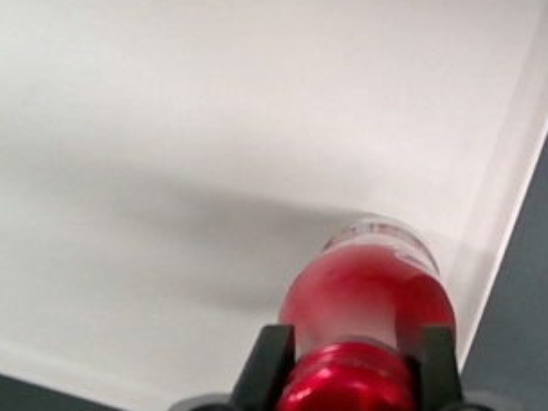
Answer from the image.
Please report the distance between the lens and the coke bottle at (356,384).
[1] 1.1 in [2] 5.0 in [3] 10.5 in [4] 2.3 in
2

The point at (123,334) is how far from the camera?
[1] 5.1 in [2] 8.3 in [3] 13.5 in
3

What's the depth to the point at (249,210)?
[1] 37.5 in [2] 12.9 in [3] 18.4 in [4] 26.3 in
2

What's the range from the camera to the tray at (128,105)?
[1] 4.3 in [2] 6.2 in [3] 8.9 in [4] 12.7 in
4

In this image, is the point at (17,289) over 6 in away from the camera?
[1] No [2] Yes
2

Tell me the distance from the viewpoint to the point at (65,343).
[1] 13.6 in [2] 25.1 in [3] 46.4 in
1

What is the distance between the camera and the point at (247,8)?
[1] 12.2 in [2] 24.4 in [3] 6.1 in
1

